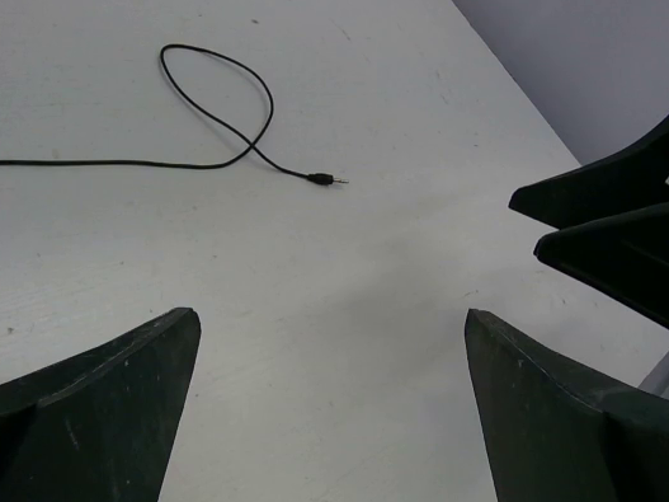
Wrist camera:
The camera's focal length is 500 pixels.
Question: At what distance from the camera does the spot at pixel (x=245, y=270) appear, in millimeters?
Answer: 337mm.

Question: Say the depth of the spot at pixel (x=486, y=362). (Unit: millimeters)
Answer: 124mm.

Question: From this vantage point, how far off is the spot at pixel (x=424, y=201), in millimeters?
Answer: 466mm.

Question: Estimate the camera's range to the spot at pixel (x=414, y=48). (Unit: millimeters)
Answer: 611mm.

Question: Tell me how far into the scene the spot at pixel (x=348, y=465) sits, measured from the camera. (Unit: millimeters)
Answer: 298mm.

Question: how far away is the spot at pixel (x=348, y=465) from the spot at pixel (x=424, y=201)
(Unit: millimeters)
Answer: 255mm.

